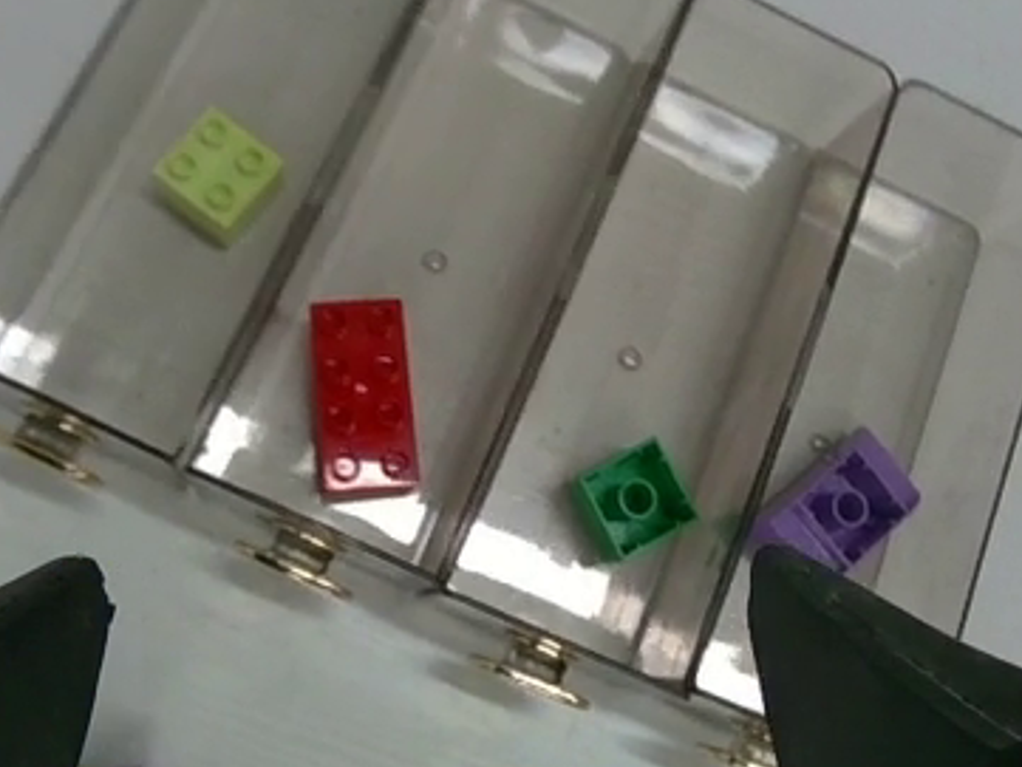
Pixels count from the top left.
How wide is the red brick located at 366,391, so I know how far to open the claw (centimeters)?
3.4 centimeters
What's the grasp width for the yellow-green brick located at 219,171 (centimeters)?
3.5 centimeters
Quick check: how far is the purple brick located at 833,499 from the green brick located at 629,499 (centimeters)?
7.1 centimeters
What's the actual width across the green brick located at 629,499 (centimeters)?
3.7 centimeters
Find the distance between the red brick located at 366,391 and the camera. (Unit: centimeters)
36.5 centimeters
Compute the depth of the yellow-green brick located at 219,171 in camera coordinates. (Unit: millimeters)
371 millimeters
